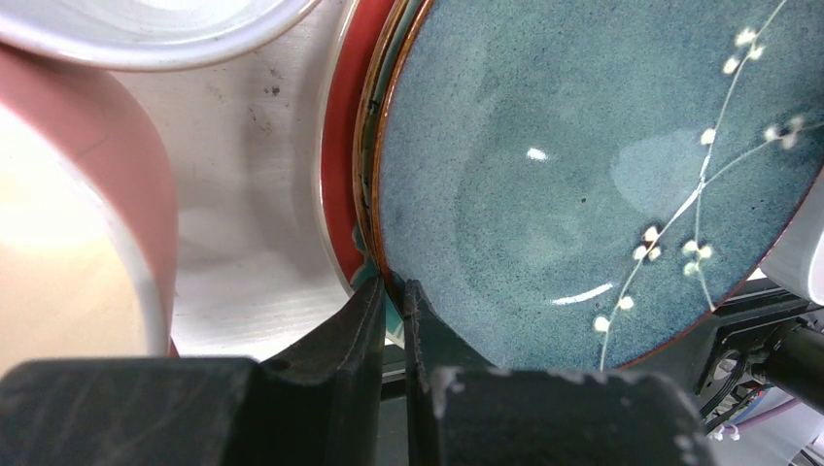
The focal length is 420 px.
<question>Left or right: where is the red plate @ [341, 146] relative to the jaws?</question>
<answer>left</answer>
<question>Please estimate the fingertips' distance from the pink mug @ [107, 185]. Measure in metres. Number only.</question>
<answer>0.106</answer>
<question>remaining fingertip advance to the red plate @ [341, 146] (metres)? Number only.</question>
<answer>0.023</answer>
